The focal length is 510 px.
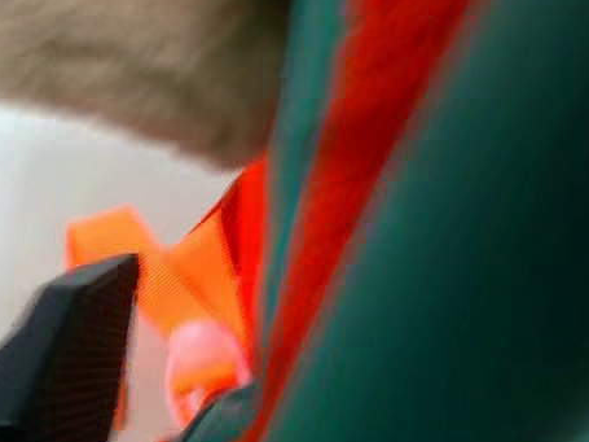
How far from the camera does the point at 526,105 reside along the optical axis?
43mm

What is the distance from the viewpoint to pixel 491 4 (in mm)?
46

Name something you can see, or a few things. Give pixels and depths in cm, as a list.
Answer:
- teal strap (469, 255): 4.5 cm

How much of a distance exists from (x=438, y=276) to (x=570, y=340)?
1.3cm

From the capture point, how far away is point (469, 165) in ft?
0.149

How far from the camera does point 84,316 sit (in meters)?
0.071

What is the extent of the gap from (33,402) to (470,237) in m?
0.051

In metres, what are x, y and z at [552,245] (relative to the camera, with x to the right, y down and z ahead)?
(0.021, 0.002, 0.044)

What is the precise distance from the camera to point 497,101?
0.145ft

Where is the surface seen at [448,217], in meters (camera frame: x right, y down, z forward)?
(0.013, 0.000, 0.046)

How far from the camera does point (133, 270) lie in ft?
0.314

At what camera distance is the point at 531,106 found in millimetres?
43

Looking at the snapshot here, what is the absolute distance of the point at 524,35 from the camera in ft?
0.143

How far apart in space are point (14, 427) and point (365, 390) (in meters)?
0.039
